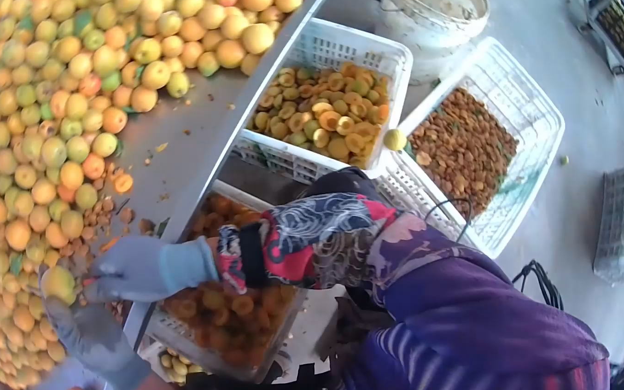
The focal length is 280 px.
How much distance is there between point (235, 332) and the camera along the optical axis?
0.533 metres

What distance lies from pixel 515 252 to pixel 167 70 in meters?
1.109

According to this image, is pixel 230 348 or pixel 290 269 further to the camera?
pixel 230 348

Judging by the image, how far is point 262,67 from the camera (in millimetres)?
366

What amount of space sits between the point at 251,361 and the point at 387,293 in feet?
1.371

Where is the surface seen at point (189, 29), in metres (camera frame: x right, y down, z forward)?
(-0.198, -0.264, 0.367)

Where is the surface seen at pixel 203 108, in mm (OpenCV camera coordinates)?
(-173, -135, 412)

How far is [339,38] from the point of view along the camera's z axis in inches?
24.73

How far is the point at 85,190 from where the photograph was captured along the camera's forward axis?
13.62 inches

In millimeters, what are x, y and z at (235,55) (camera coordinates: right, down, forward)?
(-117, -213, 386)

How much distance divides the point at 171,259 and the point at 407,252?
0.697 feet

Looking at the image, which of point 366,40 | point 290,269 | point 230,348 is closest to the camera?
point 290,269

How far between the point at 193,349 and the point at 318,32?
31.05 inches

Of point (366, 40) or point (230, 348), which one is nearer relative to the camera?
point (230, 348)

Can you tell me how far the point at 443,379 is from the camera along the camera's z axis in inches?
4.72

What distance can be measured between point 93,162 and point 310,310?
25.79 inches

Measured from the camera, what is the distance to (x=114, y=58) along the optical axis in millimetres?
332

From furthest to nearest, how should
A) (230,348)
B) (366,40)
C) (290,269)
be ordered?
(366,40) → (230,348) → (290,269)

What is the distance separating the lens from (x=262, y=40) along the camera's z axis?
0.373 metres

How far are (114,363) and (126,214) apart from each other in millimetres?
238

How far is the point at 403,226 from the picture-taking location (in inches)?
10.12

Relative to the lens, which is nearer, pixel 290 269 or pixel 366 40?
pixel 290 269

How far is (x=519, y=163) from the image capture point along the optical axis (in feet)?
2.383
